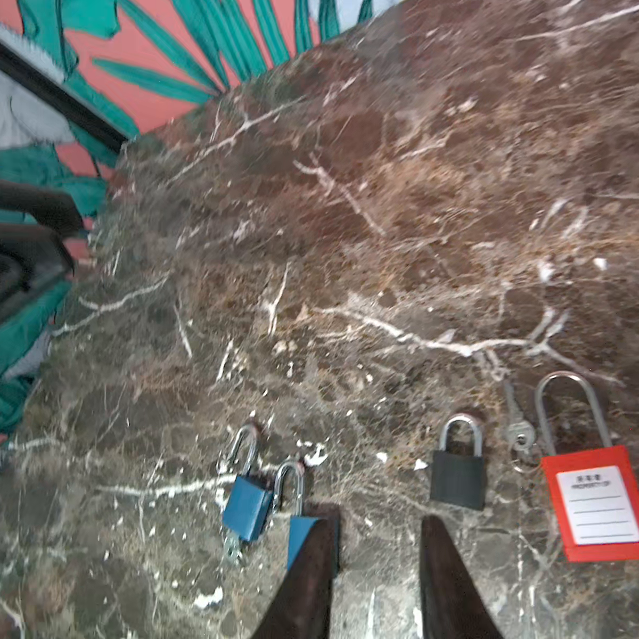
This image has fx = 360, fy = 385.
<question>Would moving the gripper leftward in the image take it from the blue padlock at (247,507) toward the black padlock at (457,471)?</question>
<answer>no</answer>
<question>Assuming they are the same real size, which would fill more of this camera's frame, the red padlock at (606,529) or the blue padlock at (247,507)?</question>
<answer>the red padlock</answer>
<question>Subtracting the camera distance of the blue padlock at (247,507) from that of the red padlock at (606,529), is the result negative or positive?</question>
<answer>negative</answer>
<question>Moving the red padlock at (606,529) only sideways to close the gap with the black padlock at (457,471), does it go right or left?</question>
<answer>left</answer>
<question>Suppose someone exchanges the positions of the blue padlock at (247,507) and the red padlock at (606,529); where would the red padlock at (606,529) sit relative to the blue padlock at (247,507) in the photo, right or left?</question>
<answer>left</answer>
